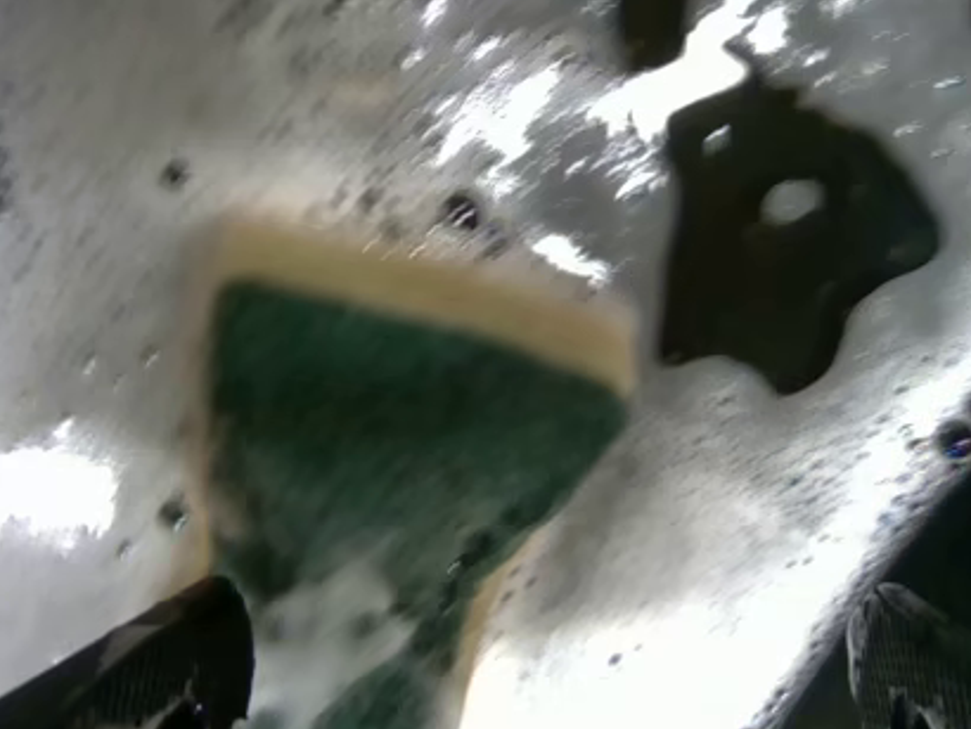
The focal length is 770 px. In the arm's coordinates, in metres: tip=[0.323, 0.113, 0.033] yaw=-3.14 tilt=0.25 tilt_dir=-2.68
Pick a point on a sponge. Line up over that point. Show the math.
Sponge: at (415, 382)
Spot straight below the gripper: (521, 549)
Error right in the picture ~ -0.013 m
Error up in the picture ~ 0.028 m
Picture right, in the arm's axes = (cos(yaw), sin(yaw)) = (cos(-3.14), sin(-3.14)) = (-1.000, -0.002)
Picture up, in the arm's axes = (-sin(yaw), cos(yaw)) = (0.002, -1.000)
Move = error right * picture right + error up * picture up = -0.013 * (-1.000, -0.002) + 0.028 * (0.002, -1.000) = (0.013, -0.028) m
Target = tip + move = (0.323, 0.113) + (0.013, -0.028) = (0.336, 0.085) m
Distance to move = sqrt(0.013**2 + (-0.028)**2) = 0.031 m
Lined up before moving (within 0.02 m)? 0.031 >= 0.02, so no
